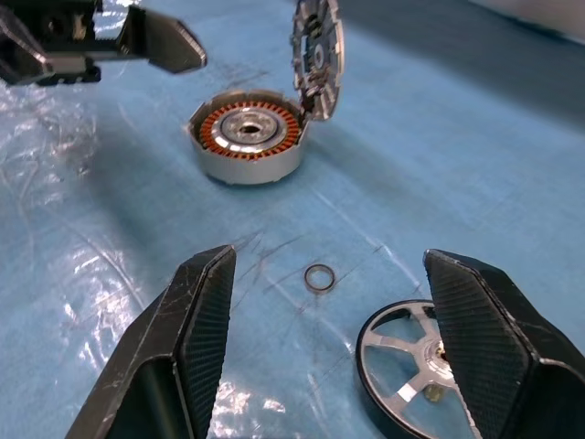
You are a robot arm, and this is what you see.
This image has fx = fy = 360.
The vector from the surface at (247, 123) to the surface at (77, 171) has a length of 14.0 centimetres.
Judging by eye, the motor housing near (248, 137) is 27.4 centimetres from the camera.
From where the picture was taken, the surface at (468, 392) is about 8.2 centimetres away.
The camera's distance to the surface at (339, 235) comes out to 25.2 centimetres.
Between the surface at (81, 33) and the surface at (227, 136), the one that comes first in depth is the surface at (81, 33).
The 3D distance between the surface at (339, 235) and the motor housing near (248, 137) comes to 10.1 centimetres.
